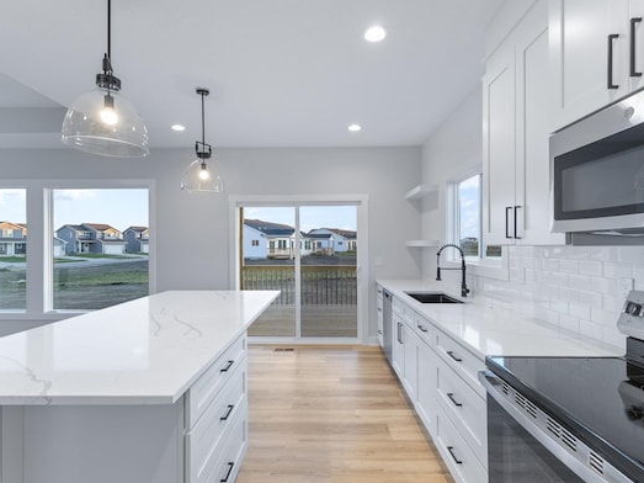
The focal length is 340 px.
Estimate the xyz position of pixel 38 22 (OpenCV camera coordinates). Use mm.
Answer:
(-1705, -1313, 2068)

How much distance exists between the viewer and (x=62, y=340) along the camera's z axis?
1.53 meters

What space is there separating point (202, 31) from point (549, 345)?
8.43ft

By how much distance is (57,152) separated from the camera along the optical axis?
4625 millimetres

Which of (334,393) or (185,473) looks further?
(334,393)

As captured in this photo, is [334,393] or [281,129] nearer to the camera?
[334,393]

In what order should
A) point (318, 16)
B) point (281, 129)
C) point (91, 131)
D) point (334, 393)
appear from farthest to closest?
point (281, 129) > point (334, 393) > point (318, 16) > point (91, 131)

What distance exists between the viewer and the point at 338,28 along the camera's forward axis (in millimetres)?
2125

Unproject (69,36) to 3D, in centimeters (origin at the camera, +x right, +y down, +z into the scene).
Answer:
(-162, -131, 220)

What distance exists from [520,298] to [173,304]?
2.43 m

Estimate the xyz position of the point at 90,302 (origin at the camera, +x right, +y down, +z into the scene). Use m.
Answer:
(-3.29, 0.87, 4.83)

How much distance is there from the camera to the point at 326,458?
2183 mm

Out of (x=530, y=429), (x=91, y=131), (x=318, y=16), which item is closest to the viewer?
(x=530, y=429)

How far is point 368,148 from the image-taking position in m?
4.67

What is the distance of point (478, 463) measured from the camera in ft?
4.92

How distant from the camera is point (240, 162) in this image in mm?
4672

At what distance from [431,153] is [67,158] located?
480cm

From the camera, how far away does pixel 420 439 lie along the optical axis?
2405 millimetres

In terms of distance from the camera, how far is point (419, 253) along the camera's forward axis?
463 centimetres

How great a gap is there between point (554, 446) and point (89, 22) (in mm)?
2966

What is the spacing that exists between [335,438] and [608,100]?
7.85ft

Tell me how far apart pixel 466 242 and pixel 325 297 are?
2.08 meters

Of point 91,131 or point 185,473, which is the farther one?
point 91,131
